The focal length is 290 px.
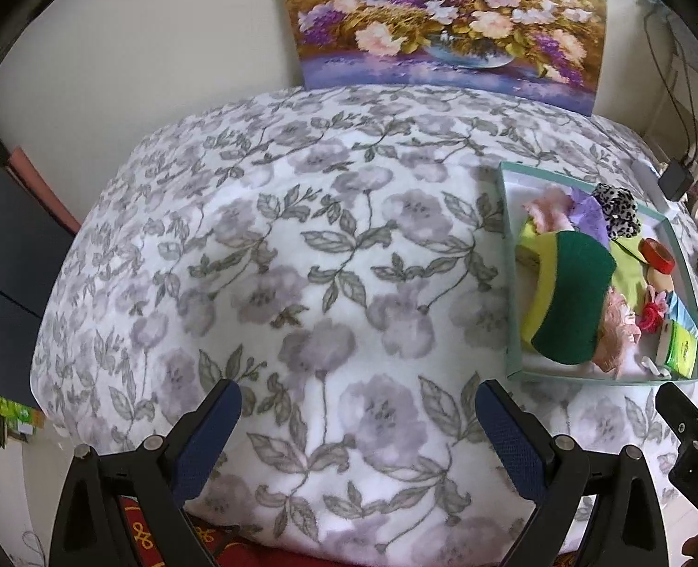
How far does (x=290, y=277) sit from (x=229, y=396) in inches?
7.10

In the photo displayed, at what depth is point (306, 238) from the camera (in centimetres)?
28.8

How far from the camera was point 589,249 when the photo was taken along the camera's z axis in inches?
6.15

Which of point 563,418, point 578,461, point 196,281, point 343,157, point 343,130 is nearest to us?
point 578,461

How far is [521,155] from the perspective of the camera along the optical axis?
0.31 metres

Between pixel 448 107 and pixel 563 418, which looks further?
pixel 448 107

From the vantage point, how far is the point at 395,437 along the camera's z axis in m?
0.19

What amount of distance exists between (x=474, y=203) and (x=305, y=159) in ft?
0.70

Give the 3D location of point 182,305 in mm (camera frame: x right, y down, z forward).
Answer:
(-180, 22, 274)

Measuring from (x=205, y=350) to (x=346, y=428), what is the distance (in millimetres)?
151

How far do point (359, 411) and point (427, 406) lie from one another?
0.05 meters

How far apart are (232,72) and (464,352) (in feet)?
2.27

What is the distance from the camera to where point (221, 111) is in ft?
1.65

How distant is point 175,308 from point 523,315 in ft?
1.13

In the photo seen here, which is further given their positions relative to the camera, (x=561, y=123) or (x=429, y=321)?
(x=561, y=123)

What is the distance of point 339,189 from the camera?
0.31 metres

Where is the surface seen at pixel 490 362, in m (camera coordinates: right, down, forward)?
(0.114, 0.062, 0.204)

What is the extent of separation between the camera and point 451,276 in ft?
0.80

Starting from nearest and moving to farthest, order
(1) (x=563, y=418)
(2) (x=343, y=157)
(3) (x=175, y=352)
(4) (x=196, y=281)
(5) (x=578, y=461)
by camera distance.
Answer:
(5) (x=578, y=461)
(1) (x=563, y=418)
(3) (x=175, y=352)
(4) (x=196, y=281)
(2) (x=343, y=157)

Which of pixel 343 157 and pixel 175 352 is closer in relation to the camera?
pixel 175 352

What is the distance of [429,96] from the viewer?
40.2 centimetres

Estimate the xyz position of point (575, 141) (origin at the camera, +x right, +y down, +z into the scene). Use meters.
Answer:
(0.365, -0.241, 0.318)

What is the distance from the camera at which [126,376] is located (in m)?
0.24
